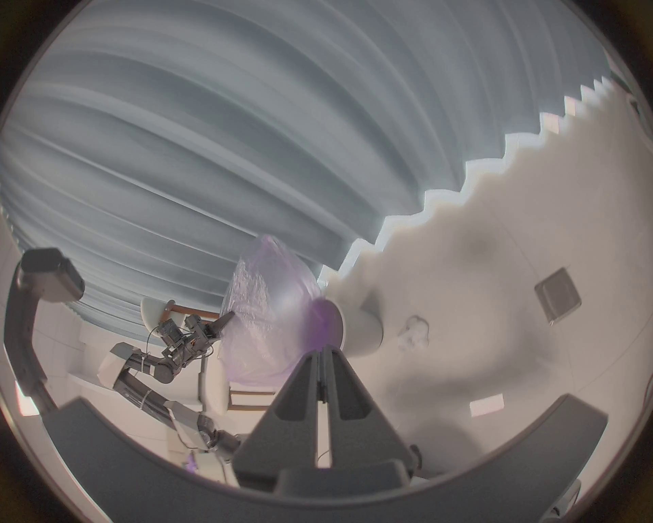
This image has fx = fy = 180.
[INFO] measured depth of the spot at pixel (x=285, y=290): 46.4 cm
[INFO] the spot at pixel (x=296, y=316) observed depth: 47.8 cm
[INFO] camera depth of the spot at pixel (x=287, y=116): 32.7 cm
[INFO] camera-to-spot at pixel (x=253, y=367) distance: 39.4 cm
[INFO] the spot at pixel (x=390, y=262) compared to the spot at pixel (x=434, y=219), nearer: the spot at pixel (x=434, y=219)
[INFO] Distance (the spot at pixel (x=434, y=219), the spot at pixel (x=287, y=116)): 54.8 cm
